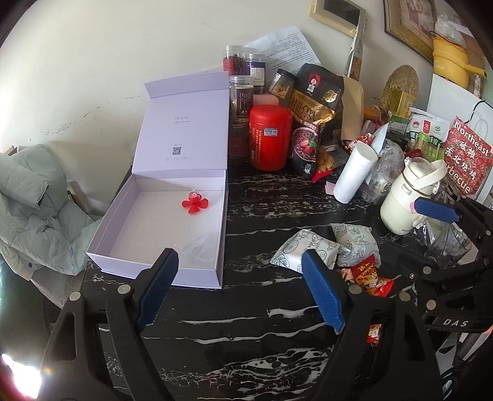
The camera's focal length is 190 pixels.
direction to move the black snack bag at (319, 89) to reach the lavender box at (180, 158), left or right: left
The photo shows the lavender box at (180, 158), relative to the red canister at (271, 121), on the left.
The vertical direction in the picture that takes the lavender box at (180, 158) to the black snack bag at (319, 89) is up.
